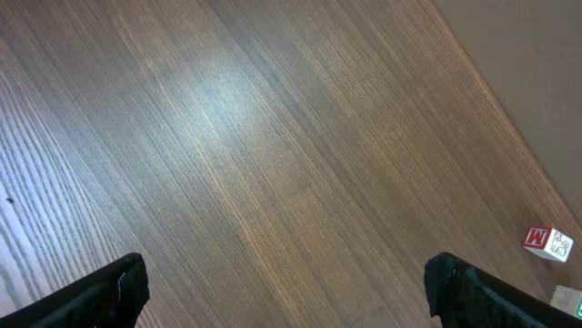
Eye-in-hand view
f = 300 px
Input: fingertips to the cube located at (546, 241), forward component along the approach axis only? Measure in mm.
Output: Around 203 millimeters to go.
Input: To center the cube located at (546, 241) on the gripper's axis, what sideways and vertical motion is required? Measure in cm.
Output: You'd move 30.6 centimeters to the right and 16.4 centimeters down.
